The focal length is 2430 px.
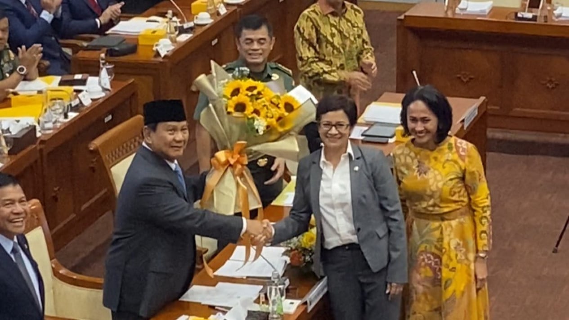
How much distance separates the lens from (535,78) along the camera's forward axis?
656 inches

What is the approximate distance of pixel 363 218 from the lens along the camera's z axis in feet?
31.6

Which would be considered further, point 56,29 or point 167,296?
point 56,29

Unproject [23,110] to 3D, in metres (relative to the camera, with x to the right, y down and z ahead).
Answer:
(-1.45, -0.28, 13.52)

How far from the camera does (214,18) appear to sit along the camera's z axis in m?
17.2

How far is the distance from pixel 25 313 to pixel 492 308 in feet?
14.7

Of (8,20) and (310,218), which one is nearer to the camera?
(310,218)

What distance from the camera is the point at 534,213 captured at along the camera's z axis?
14781 mm

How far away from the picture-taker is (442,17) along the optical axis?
1675 cm

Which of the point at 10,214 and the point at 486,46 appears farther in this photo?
the point at 486,46

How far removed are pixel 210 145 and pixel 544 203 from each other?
3994 mm

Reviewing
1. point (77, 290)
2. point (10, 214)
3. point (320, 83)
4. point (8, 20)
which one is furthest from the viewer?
point (8, 20)

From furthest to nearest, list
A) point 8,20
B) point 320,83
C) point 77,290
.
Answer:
point 8,20, point 320,83, point 77,290

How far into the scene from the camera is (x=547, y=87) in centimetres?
1662

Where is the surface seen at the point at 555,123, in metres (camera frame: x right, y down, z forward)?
(1.85, -0.25, 16.62)

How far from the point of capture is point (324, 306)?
9.84 metres

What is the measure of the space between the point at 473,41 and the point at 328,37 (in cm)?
393

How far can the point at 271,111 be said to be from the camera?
10570 mm

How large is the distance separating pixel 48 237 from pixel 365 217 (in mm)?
1460

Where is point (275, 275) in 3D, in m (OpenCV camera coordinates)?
(-0.04, 0.45, 9.46)

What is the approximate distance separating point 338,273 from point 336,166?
1.41 feet

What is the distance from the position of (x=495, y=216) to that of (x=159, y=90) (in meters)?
2.31

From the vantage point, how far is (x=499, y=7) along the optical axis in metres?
17.3
